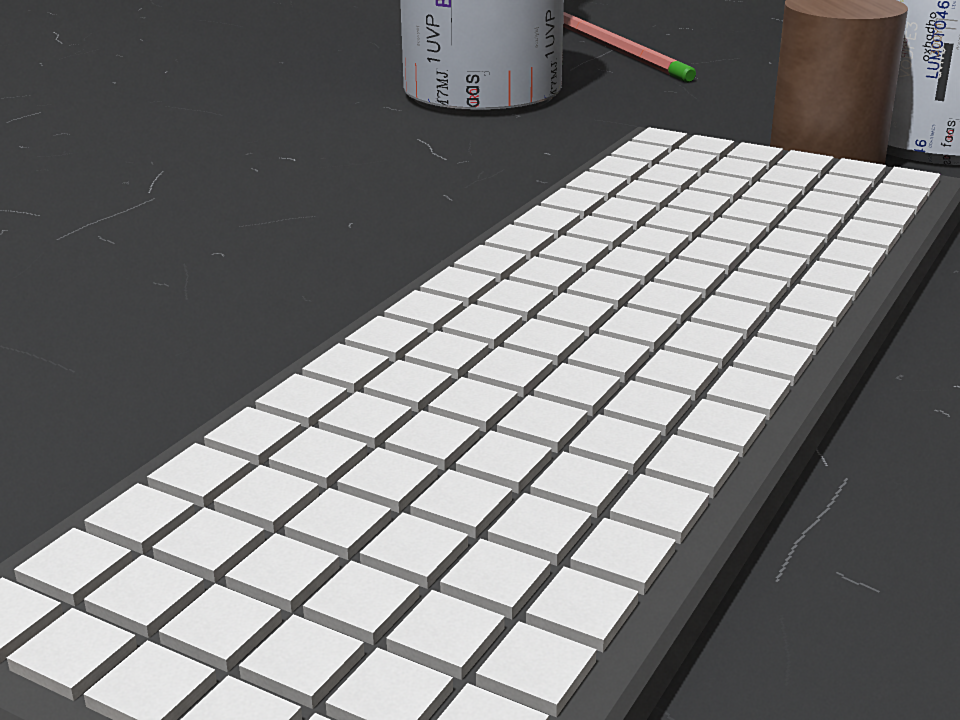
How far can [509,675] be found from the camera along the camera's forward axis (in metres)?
0.224

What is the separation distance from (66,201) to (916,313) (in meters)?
0.306

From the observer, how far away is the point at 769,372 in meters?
0.322

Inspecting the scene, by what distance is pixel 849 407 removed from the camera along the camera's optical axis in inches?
13.33

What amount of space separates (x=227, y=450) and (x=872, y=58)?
0.966ft

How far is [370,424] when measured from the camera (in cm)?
30.0

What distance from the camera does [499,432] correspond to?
0.300 metres

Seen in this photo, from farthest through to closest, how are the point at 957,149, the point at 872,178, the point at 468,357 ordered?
the point at 957,149 > the point at 872,178 > the point at 468,357

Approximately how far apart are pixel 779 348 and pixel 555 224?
102 mm

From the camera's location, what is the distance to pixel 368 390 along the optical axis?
316 millimetres

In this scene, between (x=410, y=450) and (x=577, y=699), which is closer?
(x=577, y=699)

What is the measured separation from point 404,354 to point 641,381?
0.063 metres

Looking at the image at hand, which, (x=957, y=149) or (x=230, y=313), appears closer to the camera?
(x=230, y=313)

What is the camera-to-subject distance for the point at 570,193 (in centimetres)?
43.3

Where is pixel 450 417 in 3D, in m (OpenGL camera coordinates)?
(-0.007, -0.014, -0.306)

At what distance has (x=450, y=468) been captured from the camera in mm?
288

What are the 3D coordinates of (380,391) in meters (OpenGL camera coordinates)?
(-0.025, -0.008, -0.314)

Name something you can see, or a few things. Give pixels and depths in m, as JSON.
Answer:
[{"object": "keyboard", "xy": [494, 461], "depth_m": 0.285}, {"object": "pencil", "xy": [630, 48], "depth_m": 0.646}]
